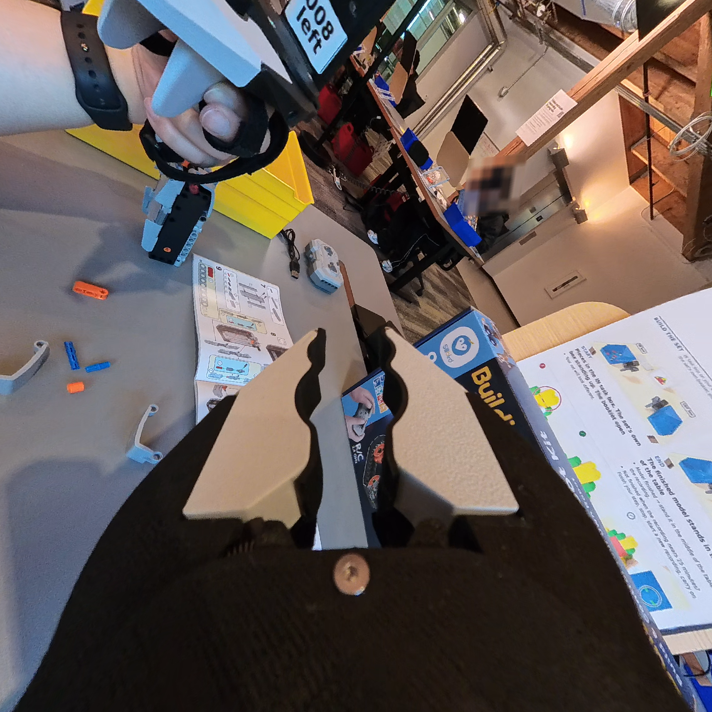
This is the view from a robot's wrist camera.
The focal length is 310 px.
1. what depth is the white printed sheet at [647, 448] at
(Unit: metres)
about 0.324 m
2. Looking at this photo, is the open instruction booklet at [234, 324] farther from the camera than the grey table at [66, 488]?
yes
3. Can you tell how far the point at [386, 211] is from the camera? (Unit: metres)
about 3.133 m
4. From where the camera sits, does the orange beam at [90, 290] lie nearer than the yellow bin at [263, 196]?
yes
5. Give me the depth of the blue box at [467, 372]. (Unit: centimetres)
about 31.8 cm
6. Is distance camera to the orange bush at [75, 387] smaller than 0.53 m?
yes
